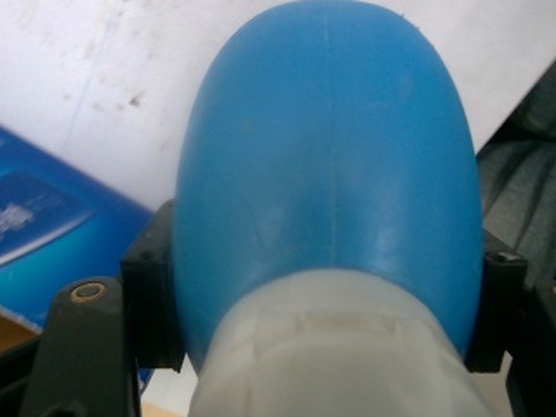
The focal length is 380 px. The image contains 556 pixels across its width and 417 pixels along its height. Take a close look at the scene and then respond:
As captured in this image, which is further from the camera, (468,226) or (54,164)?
(54,164)

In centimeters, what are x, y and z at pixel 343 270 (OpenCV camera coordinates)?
(1.1, 1.1, 6.6)

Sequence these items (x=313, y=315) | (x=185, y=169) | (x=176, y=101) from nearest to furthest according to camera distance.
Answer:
(x=313, y=315)
(x=185, y=169)
(x=176, y=101)

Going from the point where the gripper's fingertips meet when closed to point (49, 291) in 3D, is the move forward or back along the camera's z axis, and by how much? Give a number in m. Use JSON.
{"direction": "forward", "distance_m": 0.092}

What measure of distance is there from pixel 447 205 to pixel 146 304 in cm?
6.3

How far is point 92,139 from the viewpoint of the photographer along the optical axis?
1.027 ft

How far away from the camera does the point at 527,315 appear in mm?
74

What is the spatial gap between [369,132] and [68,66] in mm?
304

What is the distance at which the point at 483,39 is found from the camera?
0.271m

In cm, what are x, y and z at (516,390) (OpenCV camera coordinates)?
(4.6, 3.5, 7.3)

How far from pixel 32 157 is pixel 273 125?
0.304 meters

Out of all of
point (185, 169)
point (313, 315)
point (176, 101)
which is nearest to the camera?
point (313, 315)

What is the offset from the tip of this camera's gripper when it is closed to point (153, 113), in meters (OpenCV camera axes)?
(-0.107, -0.084, 0.189)

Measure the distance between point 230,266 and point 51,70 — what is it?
307mm

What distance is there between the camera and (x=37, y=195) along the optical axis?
26.5 cm

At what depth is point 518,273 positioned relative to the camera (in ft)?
0.255

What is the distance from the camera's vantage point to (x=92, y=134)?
0.311m

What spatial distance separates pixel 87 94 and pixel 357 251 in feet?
0.997

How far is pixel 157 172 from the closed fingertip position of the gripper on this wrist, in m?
0.237

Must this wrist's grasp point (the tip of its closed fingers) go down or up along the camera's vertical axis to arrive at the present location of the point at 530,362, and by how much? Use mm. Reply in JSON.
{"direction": "down", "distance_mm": 21}

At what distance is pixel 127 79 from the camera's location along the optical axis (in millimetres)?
294

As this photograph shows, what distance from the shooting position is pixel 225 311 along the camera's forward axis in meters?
0.070

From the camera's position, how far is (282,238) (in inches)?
2.69

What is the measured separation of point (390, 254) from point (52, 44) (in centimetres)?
32.4

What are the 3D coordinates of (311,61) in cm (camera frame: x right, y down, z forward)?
(0.7, -2.9, 7.6)

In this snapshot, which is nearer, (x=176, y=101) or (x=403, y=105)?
(x=403, y=105)
